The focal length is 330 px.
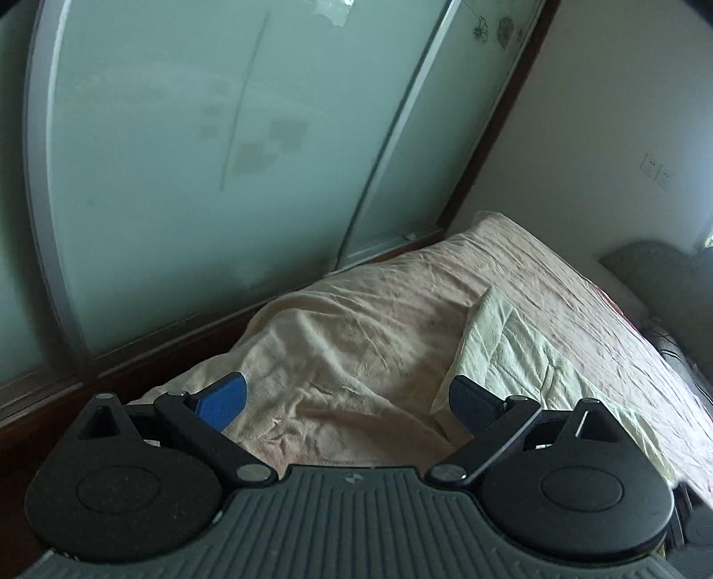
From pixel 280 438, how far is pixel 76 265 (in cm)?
42.4

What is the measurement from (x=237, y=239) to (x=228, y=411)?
21.46 inches

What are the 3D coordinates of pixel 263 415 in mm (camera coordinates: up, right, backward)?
(-65, -49, -170)

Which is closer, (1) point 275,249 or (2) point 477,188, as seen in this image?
(1) point 275,249

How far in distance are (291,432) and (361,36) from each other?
621 millimetres

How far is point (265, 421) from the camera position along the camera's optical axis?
0.167 m

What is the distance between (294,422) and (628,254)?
1528mm

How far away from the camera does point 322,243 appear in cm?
86.9

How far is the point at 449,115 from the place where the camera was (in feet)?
3.098

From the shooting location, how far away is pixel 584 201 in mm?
1141

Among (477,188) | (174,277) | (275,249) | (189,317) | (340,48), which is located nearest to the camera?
(340,48)

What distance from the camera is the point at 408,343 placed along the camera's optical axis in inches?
10.22

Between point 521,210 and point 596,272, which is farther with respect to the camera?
point 521,210

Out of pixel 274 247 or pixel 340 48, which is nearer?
pixel 340 48

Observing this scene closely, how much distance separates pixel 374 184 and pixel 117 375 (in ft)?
2.517

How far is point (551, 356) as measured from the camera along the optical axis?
0.301 metres

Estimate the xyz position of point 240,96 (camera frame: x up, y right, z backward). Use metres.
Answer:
(0.293, -0.163, -0.398)

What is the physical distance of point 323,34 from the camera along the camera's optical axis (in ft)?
1.336

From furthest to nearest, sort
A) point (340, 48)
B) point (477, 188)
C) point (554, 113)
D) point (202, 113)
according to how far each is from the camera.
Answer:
point (477, 188), point (554, 113), point (340, 48), point (202, 113)

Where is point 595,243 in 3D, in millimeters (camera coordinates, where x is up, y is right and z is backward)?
(236, 1069, -1157)

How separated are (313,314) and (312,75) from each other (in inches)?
17.24

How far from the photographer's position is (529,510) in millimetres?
45

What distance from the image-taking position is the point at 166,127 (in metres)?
0.345
